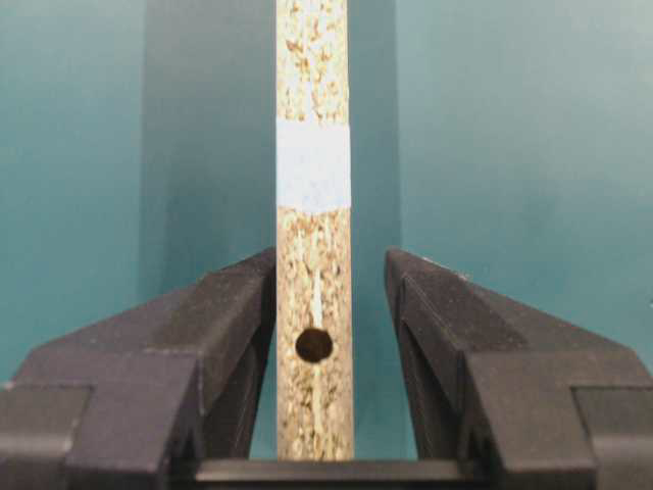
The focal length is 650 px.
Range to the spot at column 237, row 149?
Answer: Its depth is about 7.0 inches.
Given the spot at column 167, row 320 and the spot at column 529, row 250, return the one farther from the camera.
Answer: It's the spot at column 529, row 250.
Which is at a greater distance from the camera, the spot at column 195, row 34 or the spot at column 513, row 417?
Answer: I think the spot at column 195, row 34.
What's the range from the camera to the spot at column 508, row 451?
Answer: That's 2.6 inches.
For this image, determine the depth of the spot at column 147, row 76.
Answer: Roughly 7.2 inches from the viewpoint.
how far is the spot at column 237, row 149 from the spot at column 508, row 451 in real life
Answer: They're about 5.1 inches apart.
